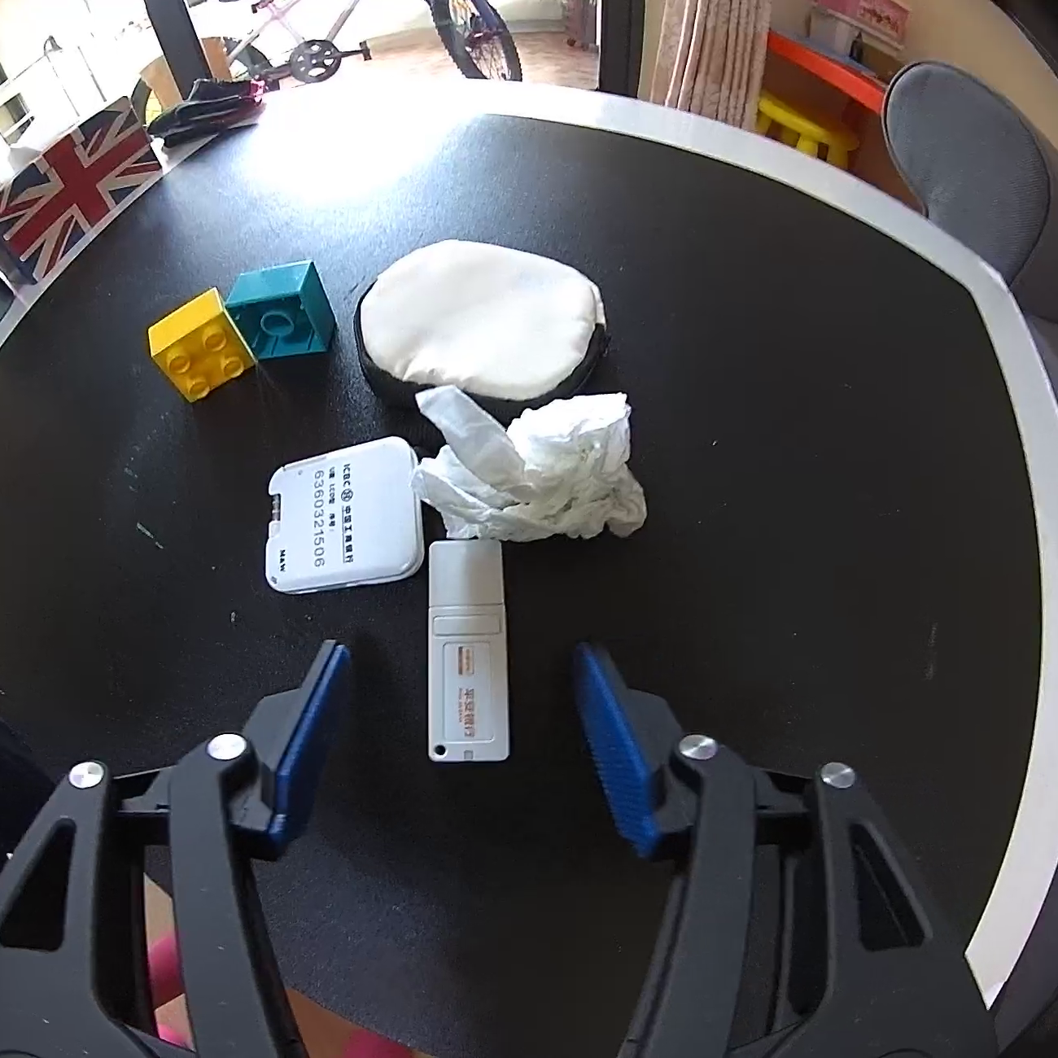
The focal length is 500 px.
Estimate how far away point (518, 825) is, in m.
0.11
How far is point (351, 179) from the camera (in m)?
0.24
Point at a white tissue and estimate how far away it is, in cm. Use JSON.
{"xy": [551, 475], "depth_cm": 11.4}
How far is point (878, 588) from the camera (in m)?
0.12
